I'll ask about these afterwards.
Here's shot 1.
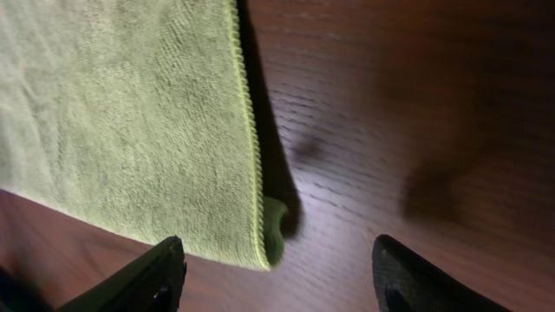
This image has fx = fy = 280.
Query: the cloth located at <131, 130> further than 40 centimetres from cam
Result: No.
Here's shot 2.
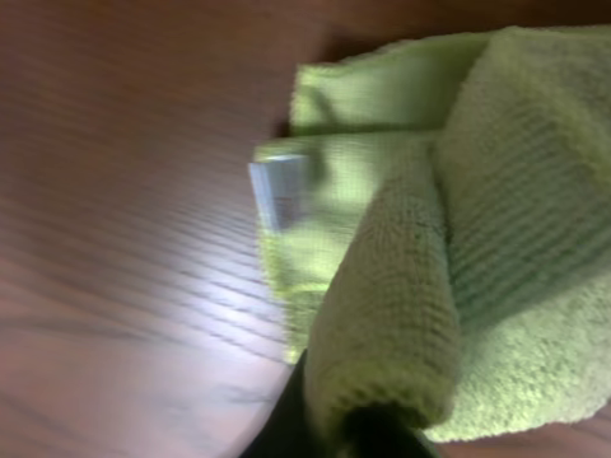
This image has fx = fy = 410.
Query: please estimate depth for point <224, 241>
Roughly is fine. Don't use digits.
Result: Seventeen centimetres.
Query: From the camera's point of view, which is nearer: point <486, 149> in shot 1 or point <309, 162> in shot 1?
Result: Point <486, 149> in shot 1.
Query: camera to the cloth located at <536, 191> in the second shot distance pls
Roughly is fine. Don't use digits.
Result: Nine centimetres.
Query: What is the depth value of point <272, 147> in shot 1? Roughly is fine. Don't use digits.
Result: Twelve centimetres.
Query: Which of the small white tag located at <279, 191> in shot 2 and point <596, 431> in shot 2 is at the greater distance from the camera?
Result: Point <596, 431> in shot 2.
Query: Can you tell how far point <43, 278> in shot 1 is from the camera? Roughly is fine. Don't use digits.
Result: Thirty-two centimetres.
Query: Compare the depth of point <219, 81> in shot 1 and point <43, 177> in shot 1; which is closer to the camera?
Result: Point <219, 81> in shot 1.
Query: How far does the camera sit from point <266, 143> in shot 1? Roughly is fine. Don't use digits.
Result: Twelve centimetres.
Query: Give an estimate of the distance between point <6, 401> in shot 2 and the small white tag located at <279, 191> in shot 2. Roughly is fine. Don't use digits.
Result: Eighteen centimetres.
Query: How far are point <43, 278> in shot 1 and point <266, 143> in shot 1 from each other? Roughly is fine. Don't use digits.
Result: Thirty-five centimetres.
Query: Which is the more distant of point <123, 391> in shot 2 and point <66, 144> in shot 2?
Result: Point <123, 391> in shot 2.
